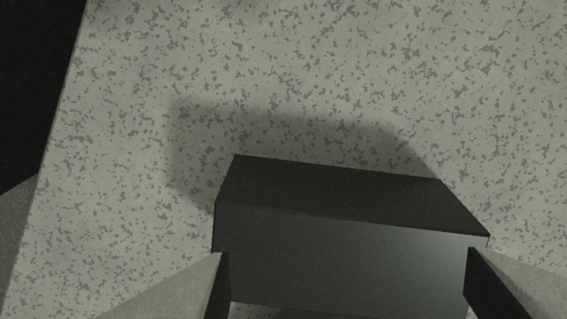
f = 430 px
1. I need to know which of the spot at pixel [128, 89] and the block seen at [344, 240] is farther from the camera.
It's the spot at pixel [128, 89].
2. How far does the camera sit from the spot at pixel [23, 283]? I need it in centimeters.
28.2cm from the camera.
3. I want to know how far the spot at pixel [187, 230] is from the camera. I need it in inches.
About 10.5in from the camera.
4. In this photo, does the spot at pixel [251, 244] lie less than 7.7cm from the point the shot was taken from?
no
